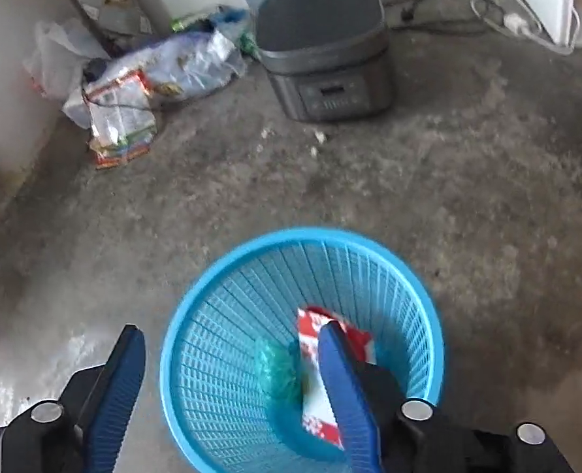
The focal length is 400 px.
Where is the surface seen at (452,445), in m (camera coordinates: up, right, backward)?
(-0.043, 0.035, -0.072)

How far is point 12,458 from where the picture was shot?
0.054m

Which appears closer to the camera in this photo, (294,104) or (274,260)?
(274,260)

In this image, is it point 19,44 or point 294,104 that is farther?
point 19,44

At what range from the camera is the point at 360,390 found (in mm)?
94

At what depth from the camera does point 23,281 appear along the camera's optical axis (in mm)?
819

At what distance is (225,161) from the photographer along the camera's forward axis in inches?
32.23

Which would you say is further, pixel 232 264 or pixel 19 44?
pixel 19 44

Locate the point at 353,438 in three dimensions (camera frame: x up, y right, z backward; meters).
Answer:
(-0.048, 0.016, -0.089)

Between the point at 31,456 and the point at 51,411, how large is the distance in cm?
1.3

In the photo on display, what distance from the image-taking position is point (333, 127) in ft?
2.576

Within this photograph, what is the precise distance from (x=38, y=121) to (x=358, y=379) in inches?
51.93

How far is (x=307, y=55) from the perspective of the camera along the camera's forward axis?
0.630 m

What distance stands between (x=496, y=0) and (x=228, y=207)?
908 millimetres

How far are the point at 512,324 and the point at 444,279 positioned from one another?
0.126m

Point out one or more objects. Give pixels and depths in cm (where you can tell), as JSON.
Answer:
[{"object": "floor", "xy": [517, 199], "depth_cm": 60.3}, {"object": "wad", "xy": [275, 369], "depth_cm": 45.6}, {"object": "packet", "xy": [313, 326]}, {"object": "basket", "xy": [223, 277], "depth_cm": 41.5}]

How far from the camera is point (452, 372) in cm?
50.7

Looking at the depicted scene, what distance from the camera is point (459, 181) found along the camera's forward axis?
0.650 meters
